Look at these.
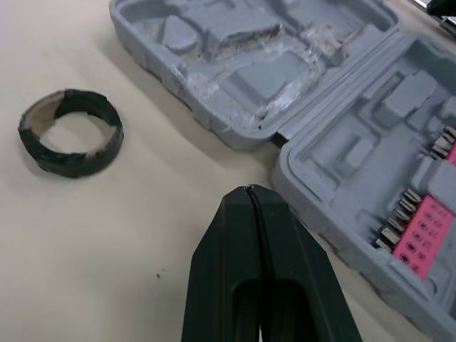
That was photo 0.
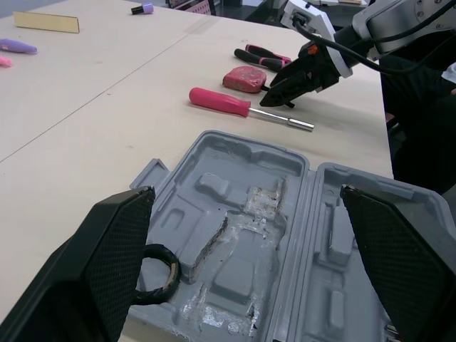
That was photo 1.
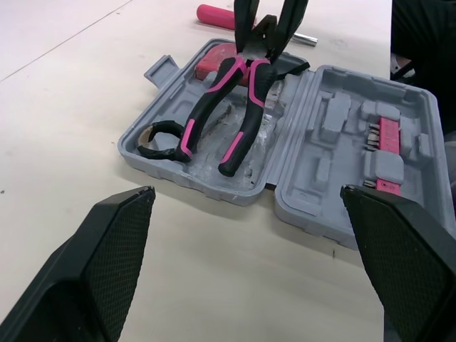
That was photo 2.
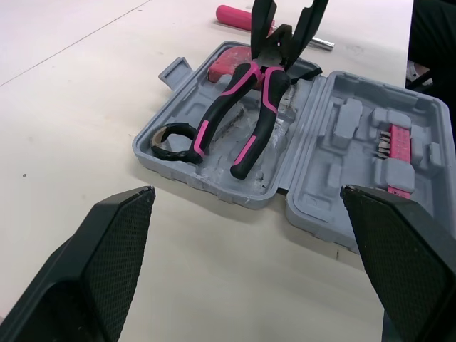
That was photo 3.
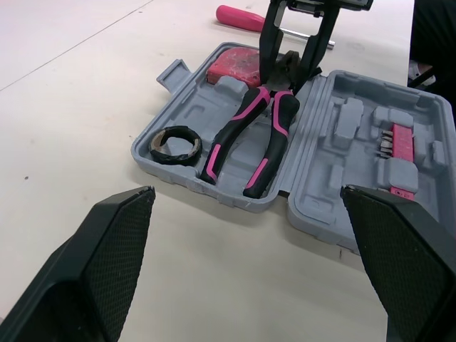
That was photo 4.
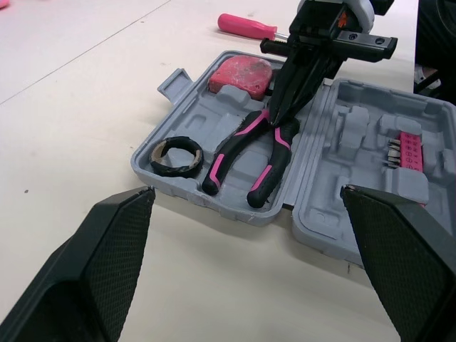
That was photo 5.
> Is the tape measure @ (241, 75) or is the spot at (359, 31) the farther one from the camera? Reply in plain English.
Of the tape measure @ (241, 75) and the spot at (359, 31), the one sitting further away is the tape measure @ (241, 75).
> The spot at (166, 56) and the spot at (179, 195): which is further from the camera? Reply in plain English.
Looking at the spot at (166, 56) and the spot at (179, 195), the one further back is the spot at (166, 56).
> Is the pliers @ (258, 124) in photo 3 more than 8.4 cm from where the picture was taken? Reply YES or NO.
YES
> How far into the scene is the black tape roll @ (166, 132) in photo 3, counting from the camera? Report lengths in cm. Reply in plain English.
Along the camera's viewing axis, the black tape roll @ (166, 132) in photo 3 is 23.7 cm out.
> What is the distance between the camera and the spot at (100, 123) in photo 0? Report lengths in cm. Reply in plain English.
The camera's distance to the spot at (100, 123) in photo 0 comes out to 14.4 cm.
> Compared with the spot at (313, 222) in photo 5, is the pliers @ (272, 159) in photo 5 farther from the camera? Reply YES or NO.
YES
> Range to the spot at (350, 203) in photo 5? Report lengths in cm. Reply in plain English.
In camera coordinates, the spot at (350, 203) in photo 5 has a depth of 9.7 cm.
